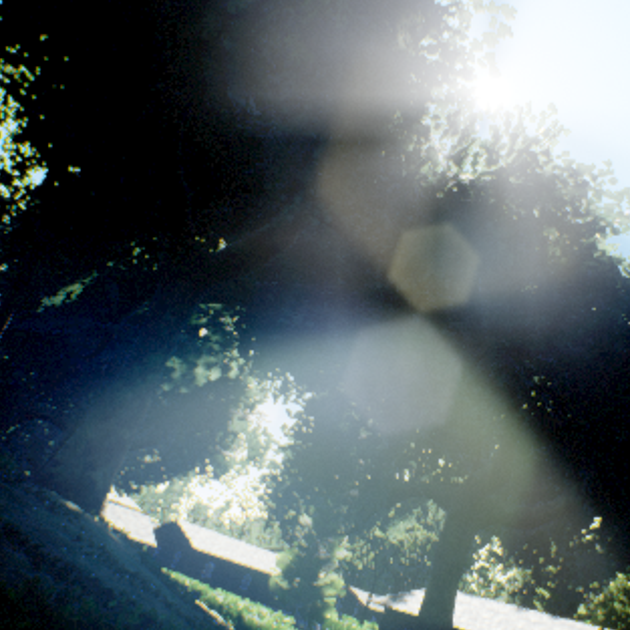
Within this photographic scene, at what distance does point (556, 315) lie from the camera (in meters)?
24.6

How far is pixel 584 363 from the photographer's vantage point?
1002 inches

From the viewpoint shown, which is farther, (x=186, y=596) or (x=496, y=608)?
(x=496, y=608)

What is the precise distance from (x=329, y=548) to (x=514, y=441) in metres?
52.6

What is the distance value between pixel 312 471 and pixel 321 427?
283cm

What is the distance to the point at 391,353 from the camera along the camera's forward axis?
28084 millimetres

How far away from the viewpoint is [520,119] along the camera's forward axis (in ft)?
81.3

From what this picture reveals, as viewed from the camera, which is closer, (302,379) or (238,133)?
(238,133)

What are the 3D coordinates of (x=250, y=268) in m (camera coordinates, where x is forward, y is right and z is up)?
(27.15, -2.45, 1.90)

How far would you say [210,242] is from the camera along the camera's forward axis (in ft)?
112

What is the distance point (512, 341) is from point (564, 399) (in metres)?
4.14

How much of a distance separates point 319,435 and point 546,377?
12295 mm

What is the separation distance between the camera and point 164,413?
168ft

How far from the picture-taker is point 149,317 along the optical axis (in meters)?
28.8

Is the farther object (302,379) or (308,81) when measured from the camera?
(302,379)

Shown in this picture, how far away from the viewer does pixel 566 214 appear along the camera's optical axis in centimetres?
2291

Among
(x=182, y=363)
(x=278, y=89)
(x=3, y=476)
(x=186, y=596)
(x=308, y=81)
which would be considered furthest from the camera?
(x=182, y=363)

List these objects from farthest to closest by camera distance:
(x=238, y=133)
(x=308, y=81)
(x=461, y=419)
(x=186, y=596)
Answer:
1. (x=238, y=133)
2. (x=461, y=419)
3. (x=308, y=81)
4. (x=186, y=596)

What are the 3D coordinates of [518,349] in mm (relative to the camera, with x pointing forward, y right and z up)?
(22710, 7489, -1250)

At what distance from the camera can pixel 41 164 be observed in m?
35.0

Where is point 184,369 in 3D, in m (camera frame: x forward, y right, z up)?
(37.28, -6.93, -2.99)

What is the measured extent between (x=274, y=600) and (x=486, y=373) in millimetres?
57784

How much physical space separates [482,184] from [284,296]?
9.08 meters
